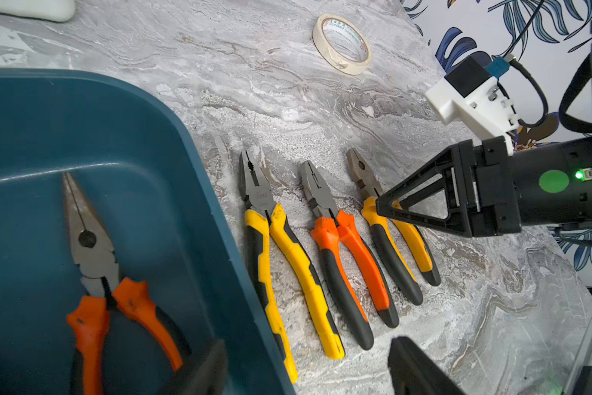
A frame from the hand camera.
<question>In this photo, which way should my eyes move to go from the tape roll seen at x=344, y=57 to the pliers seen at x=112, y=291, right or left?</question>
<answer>Left.</answer>
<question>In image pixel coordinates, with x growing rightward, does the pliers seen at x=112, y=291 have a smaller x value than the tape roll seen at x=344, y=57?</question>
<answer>Yes.</answer>
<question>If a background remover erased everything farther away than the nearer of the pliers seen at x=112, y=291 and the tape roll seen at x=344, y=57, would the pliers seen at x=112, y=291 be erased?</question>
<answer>No.</answer>
